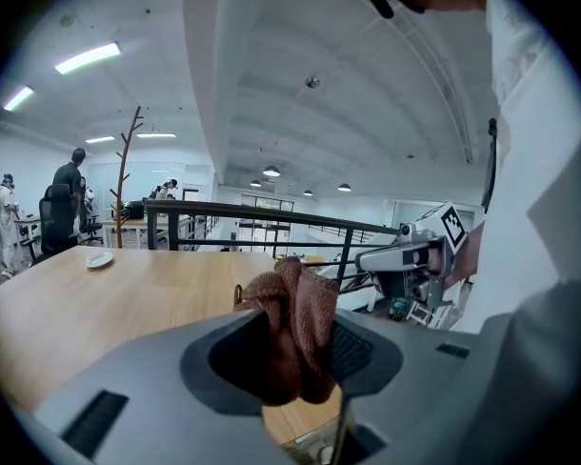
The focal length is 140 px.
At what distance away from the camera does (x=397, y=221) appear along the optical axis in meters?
5.295

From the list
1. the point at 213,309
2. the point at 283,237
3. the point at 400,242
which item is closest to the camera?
the point at 400,242

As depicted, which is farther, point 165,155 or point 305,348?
point 165,155

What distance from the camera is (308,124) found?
132.80 inches

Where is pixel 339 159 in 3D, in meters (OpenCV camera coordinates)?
(1.839, -2.753, 4.950)

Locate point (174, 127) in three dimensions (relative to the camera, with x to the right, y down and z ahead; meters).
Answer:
(-3.218, -2.983, 2.847)

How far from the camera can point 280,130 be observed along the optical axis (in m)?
3.677

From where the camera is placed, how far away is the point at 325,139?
396.5cm

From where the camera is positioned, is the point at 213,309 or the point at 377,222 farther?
the point at 377,222

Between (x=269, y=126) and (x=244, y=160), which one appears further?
(x=244, y=160)

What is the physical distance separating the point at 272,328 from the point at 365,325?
2.36 inches

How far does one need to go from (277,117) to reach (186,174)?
11.336 ft

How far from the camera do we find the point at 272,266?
654 mm

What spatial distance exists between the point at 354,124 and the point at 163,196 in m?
4.956

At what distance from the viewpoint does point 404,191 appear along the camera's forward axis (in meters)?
4.462

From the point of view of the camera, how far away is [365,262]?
0.177 m

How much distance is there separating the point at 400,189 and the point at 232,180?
6.930 m

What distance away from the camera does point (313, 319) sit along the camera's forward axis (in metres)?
0.075

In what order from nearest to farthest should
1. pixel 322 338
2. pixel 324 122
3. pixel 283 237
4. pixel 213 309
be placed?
1. pixel 322 338
2. pixel 213 309
3. pixel 324 122
4. pixel 283 237

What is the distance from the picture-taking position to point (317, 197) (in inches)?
285.78

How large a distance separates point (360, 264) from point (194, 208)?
833mm

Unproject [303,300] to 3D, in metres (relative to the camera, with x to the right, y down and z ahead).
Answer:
(0.007, 0.040, 0.078)

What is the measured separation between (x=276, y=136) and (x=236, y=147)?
1510 millimetres
